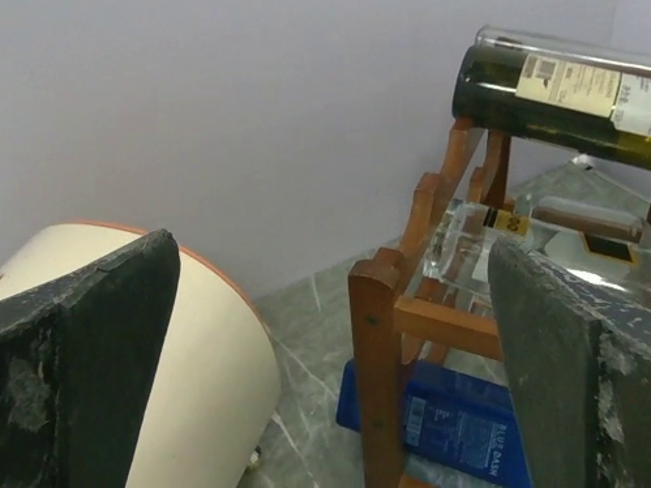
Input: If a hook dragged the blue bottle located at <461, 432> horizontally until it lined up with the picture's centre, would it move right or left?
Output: left
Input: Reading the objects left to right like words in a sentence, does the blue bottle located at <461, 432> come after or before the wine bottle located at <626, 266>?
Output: before
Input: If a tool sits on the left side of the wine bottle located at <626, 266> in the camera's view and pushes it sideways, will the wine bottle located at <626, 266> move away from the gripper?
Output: yes
